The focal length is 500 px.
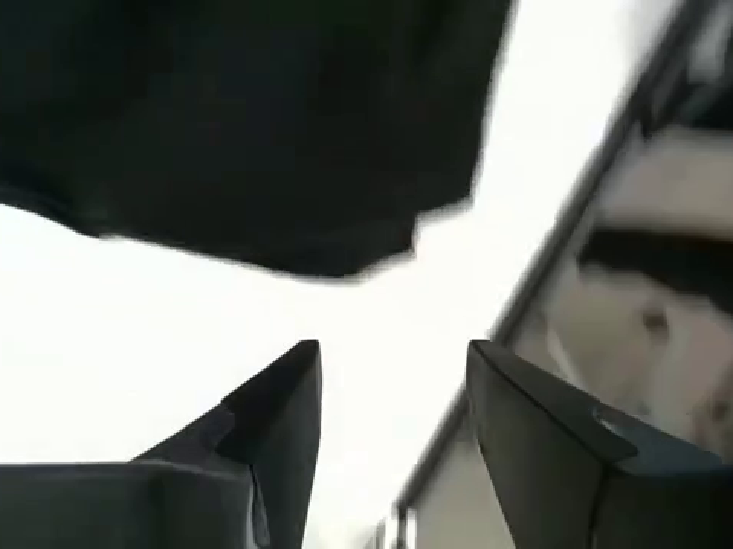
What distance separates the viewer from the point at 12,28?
0.125 metres

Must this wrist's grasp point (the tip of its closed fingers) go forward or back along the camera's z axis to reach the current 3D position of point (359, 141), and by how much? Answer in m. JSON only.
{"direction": "forward", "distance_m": 0.056}

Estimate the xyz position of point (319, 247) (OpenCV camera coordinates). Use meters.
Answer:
(-0.017, -0.010, 0.180)

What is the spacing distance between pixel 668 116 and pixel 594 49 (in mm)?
44

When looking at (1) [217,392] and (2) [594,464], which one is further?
(1) [217,392]

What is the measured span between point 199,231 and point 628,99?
6.36 inches

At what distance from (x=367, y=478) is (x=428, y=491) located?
0.039m

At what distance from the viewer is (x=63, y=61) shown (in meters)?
0.132

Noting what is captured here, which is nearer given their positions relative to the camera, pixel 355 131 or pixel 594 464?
pixel 594 464

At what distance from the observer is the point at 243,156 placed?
159 millimetres

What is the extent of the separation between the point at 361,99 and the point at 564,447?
0.410ft

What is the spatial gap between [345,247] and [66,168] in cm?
9.4

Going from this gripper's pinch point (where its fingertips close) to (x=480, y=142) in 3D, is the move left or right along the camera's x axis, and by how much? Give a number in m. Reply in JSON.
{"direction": "right", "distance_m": 0.034}

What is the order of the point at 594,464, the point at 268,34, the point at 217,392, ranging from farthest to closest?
1. the point at 217,392
2. the point at 268,34
3. the point at 594,464

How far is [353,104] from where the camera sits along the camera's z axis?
6.28 inches

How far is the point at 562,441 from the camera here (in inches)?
2.65

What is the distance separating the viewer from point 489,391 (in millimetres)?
92

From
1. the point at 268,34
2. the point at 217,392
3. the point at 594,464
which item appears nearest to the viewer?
the point at 594,464

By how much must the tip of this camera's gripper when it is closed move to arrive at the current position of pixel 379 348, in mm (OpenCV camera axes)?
(-1, 11, 102)

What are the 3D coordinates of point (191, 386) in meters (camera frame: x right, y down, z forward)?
(-0.071, 0.046, 0.198)

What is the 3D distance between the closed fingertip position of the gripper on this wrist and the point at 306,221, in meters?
0.079

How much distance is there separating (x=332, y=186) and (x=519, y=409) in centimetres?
11.1

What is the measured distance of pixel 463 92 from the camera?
6.50 inches

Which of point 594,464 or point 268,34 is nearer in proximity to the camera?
point 594,464

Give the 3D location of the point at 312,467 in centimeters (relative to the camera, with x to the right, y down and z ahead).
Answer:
(-1.0, 3.6, 9.2)

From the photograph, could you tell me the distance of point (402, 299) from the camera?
20.2 centimetres

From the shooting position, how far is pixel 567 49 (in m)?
0.170
